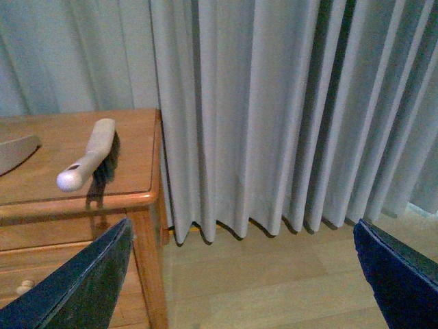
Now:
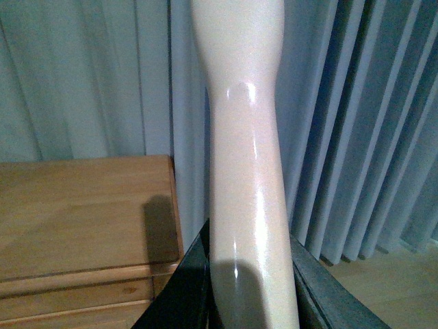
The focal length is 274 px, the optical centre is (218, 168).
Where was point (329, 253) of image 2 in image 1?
[332, 215]
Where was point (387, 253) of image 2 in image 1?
[396, 217]
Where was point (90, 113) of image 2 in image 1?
[72, 63]
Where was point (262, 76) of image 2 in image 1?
out of view
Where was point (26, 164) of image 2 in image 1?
[12, 118]
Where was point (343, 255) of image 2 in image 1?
[347, 217]
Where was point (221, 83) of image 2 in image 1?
out of view
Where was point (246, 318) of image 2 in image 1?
out of view
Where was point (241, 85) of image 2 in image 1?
out of view
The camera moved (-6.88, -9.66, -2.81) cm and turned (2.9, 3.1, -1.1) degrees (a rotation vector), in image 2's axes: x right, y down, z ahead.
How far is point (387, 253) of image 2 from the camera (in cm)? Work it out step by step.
In image 1: (396, 217)
Lens distortion: small
With the camera's turn undone = (396, 217) rotated by (-2.9, -3.1, 1.1) degrees = (376, 233)
Disparity in y = 233 − 253 = -20 px
Pixels from centre = 233 − 168 = 65 px
Depth = (focal length × move down − pixels from centre × move ahead) ÷ disparity = (274 × (-9.66) − 65 × (-2.81)) ÷ (-20) = (-2646.84 − (-182.65)) ÷ (-20) = -2464.19 ÷ (-20) = 123.2 cm
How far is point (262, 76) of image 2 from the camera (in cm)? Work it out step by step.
In image 1: out of view, so can't triangulate
Depth by eye ≈ 9.3 cm
